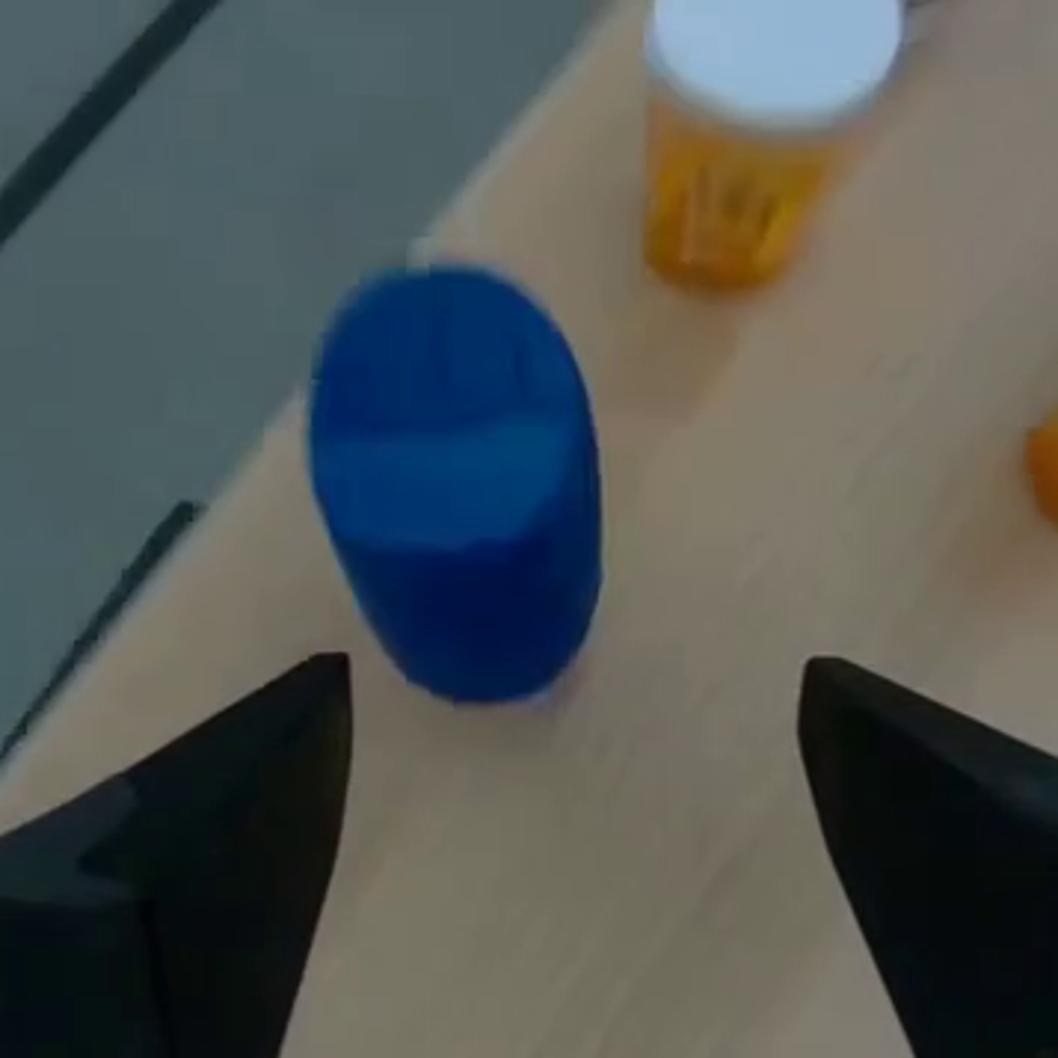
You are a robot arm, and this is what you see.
> Could you tell me how long the blue bottle is in the real world?
A. 9.7 centimeters
B. 6.2 centimeters
B
> Is the blue bottle more than 9 centimeters in width?
A. Yes
B. No
B
